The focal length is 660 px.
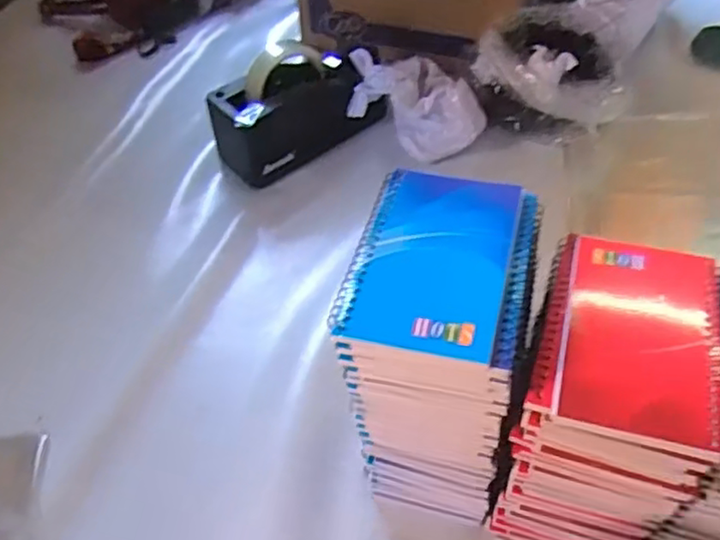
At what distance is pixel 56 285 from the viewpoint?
0.680 m

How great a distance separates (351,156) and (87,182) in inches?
12.04

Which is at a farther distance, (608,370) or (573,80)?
(573,80)

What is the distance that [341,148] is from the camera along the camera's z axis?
0.745m

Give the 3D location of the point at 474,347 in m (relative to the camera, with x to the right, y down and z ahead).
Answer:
(0.057, 0.038, 0.325)

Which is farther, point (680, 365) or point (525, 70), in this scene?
point (525, 70)

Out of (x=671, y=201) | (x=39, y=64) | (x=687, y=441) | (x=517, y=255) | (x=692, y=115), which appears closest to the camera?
(x=687, y=441)

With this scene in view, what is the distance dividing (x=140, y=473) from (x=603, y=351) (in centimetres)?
35.2

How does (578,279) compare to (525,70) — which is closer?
(578,279)

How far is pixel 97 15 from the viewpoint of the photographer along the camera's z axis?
933 mm

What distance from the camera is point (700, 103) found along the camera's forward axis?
769 millimetres

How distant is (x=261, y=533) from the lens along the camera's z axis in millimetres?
480

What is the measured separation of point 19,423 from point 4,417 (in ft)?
0.054

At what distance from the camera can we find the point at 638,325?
36.9 centimetres

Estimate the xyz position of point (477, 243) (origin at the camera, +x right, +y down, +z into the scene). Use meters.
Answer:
(0.066, -0.015, 0.368)

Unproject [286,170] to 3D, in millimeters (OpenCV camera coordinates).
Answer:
(-80, -109, 718)

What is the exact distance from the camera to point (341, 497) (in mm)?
495

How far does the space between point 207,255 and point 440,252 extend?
0.356 metres

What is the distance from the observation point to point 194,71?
2.756ft

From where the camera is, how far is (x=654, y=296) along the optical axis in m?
0.380

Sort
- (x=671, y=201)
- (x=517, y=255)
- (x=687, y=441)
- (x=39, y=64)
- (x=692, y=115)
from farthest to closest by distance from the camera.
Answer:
(x=39, y=64)
(x=692, y=115)
(x=671, y=201)
(x=517, y=255)
(x=687, y=441)

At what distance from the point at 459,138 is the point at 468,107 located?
0.034 m

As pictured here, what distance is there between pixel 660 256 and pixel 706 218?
30.1 centimetres
